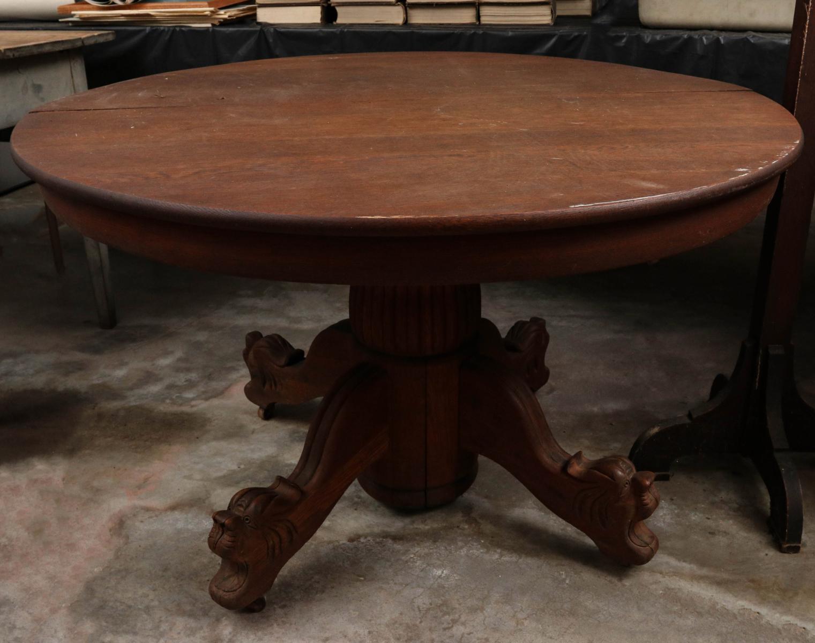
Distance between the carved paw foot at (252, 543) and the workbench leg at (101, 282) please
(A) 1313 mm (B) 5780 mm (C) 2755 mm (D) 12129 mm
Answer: (A)
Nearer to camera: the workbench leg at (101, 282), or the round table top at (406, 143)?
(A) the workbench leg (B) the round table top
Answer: (B)
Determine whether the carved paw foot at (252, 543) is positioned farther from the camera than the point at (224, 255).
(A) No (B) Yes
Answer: (B)
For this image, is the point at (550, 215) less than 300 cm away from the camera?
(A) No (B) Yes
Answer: (B)
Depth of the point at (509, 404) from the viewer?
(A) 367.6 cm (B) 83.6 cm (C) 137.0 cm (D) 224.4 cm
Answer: (D)
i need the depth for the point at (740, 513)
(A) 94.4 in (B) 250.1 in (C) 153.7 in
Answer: (A)
